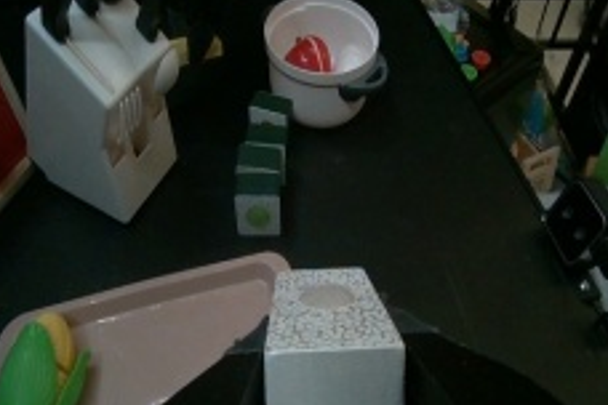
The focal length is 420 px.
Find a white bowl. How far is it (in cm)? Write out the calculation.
Pixel: (350, 33)
Opposite edges: (271, 66), (376, 52)
Size in the image = √((376 - 271)² + (66 - 52)²) = 106 px
Physical size ≈ 12.2 cm
Depth = focal length × physical size / size in the image = 420 × 12.2 / 106 = 48.3 cm
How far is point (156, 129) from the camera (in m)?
0.398
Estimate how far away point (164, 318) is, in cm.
35.9
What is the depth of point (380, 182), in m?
0.447
